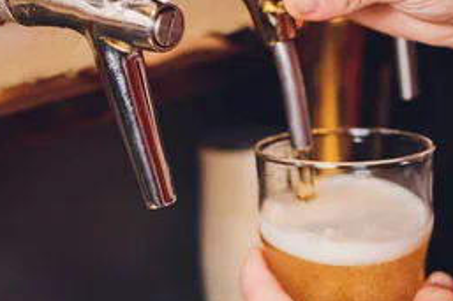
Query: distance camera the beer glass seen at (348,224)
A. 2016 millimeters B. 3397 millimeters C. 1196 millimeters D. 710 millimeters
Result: D
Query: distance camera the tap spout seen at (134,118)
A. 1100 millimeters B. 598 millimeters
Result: B
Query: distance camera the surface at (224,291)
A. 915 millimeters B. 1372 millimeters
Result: A
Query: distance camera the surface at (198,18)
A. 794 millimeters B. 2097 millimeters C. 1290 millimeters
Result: A
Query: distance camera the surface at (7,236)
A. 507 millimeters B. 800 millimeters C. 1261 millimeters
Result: B
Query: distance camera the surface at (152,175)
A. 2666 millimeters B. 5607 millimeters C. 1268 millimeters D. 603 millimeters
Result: D
